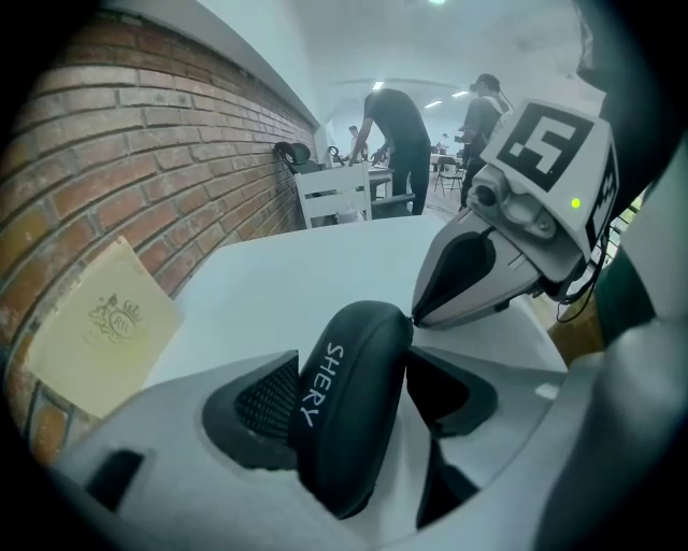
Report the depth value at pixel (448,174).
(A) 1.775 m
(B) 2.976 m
B
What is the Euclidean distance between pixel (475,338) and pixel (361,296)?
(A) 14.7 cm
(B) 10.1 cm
A
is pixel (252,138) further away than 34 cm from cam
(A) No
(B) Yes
B
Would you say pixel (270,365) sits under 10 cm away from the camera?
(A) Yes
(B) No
A
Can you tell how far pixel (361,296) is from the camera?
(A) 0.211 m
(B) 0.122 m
A
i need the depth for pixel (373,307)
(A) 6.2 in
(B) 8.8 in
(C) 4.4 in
C
